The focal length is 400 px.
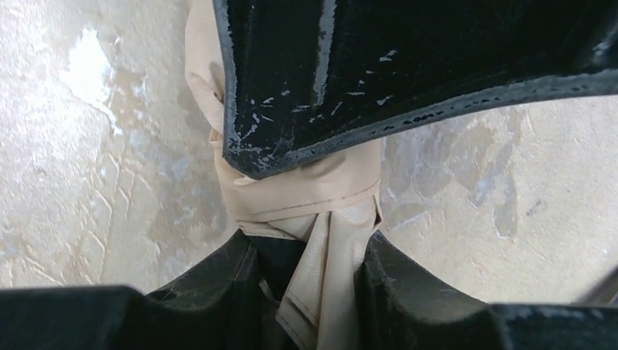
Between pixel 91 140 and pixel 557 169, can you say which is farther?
pixel 557 169

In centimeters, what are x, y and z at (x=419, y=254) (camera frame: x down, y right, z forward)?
(3.7, 5.2, 18.7)

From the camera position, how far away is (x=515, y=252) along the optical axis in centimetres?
20.1

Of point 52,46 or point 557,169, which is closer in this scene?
point 52,46

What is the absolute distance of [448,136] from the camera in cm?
17.3

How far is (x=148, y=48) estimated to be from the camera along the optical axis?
0.448 ft

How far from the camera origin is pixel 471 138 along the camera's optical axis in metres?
0.176

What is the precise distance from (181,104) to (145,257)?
2.44 inches

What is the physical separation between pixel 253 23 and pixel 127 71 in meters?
0.078

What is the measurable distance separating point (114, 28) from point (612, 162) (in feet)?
0.766

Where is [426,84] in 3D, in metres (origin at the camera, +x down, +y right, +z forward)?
(-0.015, 0.020, 0.066)

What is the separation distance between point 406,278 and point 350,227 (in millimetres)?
24

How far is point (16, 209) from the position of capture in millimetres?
142

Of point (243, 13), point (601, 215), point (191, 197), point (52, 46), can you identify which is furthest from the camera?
point (601, 215)

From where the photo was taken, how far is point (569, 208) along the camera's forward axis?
0.657 feet

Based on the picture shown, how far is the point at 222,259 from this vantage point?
0.095 metres

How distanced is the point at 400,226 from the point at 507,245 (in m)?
0.062

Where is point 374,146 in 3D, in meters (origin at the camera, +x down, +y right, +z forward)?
(-0.008, 0.018, 0.109)

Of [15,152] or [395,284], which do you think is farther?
[15,152]

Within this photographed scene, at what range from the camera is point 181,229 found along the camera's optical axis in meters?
0.158

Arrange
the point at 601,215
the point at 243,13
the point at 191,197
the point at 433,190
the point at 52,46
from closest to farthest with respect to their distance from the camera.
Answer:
1. the point at 243,13
2. the point at 52,46
3. the point at 191,197
4. the point at 433,190
5. the point at 601,215

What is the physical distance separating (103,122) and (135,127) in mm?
11

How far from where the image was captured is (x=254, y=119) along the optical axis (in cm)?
9.3
